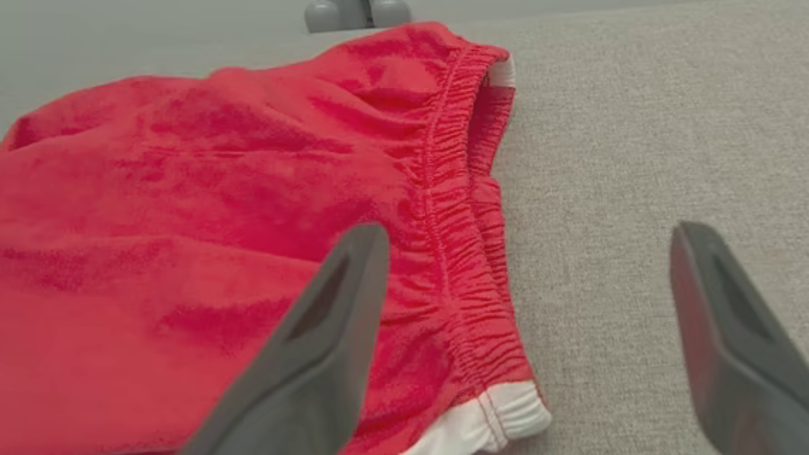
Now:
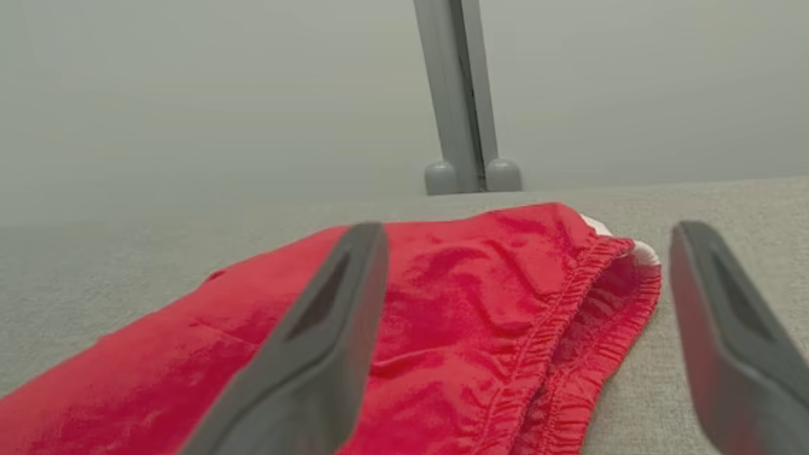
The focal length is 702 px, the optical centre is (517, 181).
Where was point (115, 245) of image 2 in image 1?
out of view
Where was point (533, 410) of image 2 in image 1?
hidden
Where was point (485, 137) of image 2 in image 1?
out of view
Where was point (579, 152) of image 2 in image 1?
out of view
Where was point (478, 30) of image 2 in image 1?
out of view
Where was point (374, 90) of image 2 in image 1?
out of view
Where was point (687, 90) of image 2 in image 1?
out of view
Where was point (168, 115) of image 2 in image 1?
out of view
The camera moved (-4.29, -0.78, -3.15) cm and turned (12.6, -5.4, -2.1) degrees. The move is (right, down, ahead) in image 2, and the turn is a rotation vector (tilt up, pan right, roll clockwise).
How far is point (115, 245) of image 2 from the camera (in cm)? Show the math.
In image 1: out of view, so can't triangulate
Depth ≈ 46.5 cm
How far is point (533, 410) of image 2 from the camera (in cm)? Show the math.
In image 1: hidden, so can't triangulate
Depth ≈ 26.6 cm
